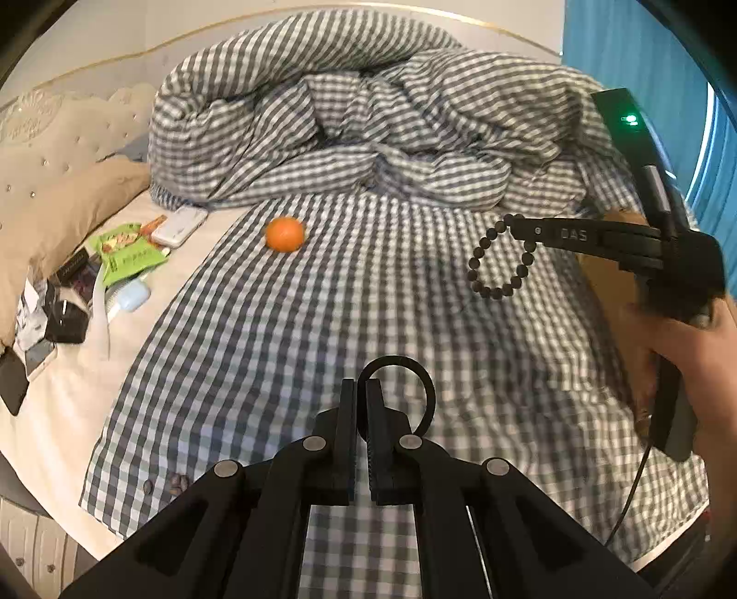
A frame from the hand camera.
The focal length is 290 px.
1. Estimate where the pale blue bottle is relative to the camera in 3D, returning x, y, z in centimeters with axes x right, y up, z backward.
(-30.0, 2.7, -28.8)
